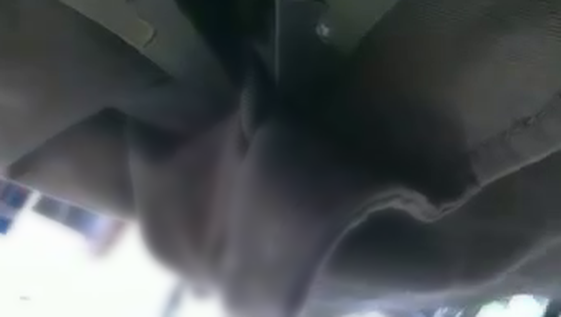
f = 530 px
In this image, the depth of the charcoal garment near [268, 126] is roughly 92 millimetres.
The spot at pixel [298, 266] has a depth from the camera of 86 millimetres.
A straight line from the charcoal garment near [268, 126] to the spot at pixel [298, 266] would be 24 millimetres long.
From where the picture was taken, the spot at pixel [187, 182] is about 106 millimetres away.
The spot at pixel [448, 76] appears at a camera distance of 90 millimetres.
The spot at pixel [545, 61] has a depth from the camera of 85 millimetres.
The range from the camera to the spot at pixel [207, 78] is 87 millimetres.
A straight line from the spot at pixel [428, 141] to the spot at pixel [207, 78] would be 40 millimetres long.
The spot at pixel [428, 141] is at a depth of 94 millimetres.
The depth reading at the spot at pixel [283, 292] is 87 millimetres.
